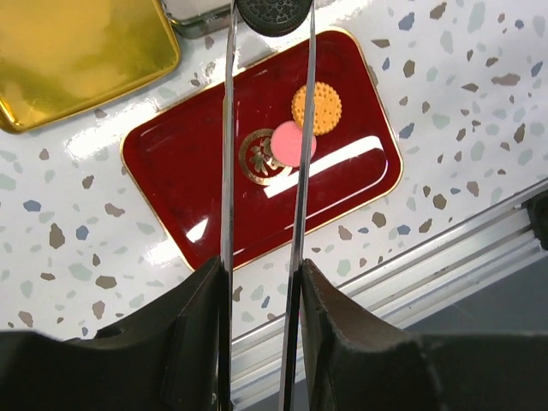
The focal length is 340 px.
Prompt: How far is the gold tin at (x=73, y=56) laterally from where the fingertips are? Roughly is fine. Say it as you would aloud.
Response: Seventeen centimetres left.

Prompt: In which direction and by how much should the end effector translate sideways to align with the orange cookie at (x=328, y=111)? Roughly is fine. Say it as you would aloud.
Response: Six centimetres right.

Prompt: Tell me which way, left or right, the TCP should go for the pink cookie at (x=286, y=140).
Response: Right.

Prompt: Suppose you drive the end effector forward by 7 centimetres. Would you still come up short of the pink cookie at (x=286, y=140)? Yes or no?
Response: Yes.

